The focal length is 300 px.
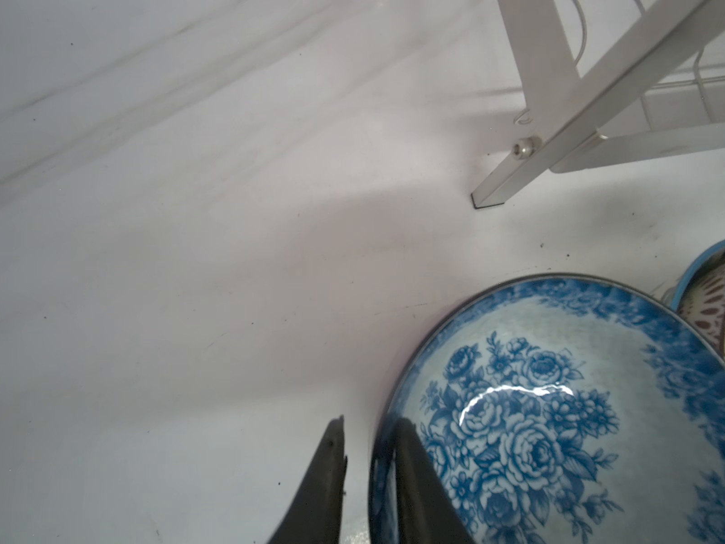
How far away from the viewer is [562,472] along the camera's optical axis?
0.367ft

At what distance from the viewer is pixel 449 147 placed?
188 millimetres

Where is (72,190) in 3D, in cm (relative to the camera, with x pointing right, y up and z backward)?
(-15.8, 4.2, -17.0)

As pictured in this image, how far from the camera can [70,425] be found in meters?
0.155

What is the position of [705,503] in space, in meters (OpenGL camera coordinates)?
(0.109, -0.068, -0.095)

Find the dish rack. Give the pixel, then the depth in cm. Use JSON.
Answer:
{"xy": [561, 136], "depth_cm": 11.3}

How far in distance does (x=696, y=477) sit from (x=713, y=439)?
0.044ft

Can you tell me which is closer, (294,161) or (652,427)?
(652,427)

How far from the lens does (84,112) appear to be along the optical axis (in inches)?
6.96

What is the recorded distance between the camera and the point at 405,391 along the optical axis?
94 millimetres

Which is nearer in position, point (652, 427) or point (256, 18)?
point (652, 427)

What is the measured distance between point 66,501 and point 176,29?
0.805 ft

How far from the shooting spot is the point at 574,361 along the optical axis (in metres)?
0.112

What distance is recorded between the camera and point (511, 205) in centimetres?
18.6

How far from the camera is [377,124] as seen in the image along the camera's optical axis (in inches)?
7.35

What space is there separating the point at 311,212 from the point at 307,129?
4.9 centimetres

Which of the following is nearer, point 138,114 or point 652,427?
point 652,427

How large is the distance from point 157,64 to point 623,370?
0.274 metres

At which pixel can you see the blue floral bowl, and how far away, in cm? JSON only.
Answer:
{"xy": [576, 424], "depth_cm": 11.4}
